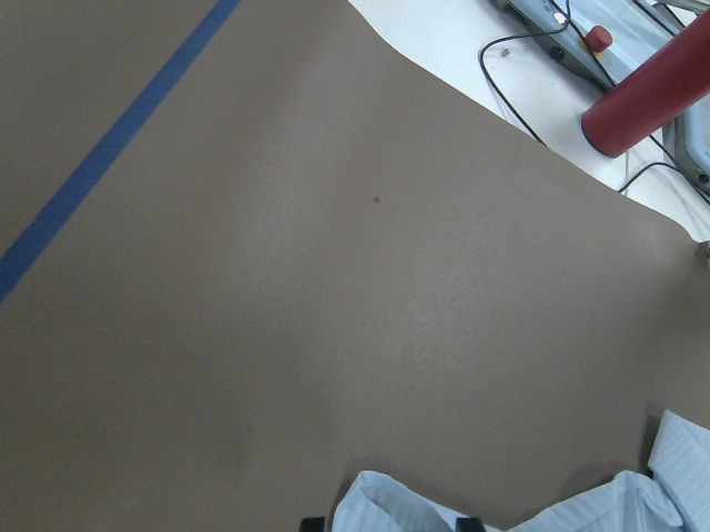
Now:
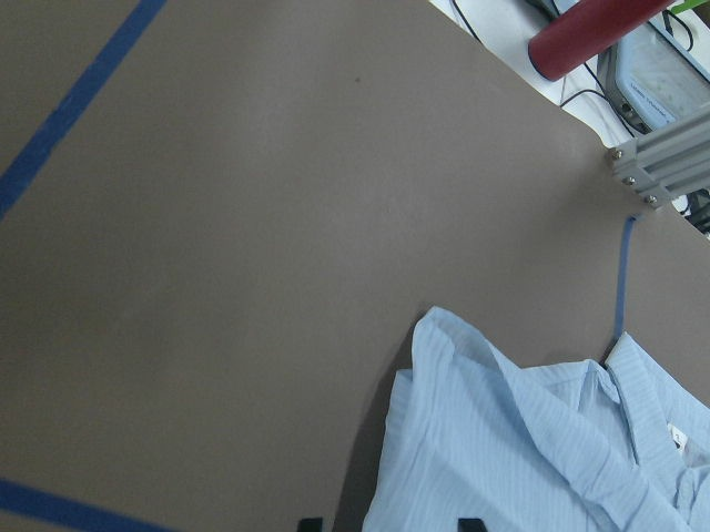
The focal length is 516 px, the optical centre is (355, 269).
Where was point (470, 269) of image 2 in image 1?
[540, 437]
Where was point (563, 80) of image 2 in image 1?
[625, 155]
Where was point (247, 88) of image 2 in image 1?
[233, 231]
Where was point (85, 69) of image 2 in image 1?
[17, 235]
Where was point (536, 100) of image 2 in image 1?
[603, 197]
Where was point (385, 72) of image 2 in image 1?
[411, 187]
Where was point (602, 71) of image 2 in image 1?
[670, 139]
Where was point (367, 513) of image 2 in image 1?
out of view
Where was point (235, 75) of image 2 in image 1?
[217, 217]
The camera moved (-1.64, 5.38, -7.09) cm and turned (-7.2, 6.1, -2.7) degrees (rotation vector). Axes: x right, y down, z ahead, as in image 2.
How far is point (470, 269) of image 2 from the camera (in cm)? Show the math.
In image 1: (540, 437)
Lens distortion: small
With the camera's turn undone = (540, 437) rotated by (7.2, -6.1, 2.7) degrees = (469, 370)
Parallax in y = 370 − 269 = 101 px
Pixels from centre = 370 − 269 = 101 px
Depth = (focal length × move down − pixels from centre × move ahead) / parallax = (516 × 5.38 − 101 × (-7.09)) / 101 = (2776.08 − (-716.09)) / 101 = 3492.17 / 101 = 34.6 cm
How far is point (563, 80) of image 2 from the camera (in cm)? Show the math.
In image 1: (625, 155)
Lens distortion: small
With the camera's turn undone = (625, 155) rotated by (7.2, -6.1, 2.7) degrees = (573, 104)
Parallax in y = 104 − 80 = 24 px
Pixels from centre = 104 − 269 = -165 px
Depth = (focal length × move down − pixels from centre × move ahead) / parallax = (516 × 5.38 − (-165) × (-7.09)) / 24 = (2776.08 − 1169.85) / 24 = 1606.23 / 24 = 66.9 cm
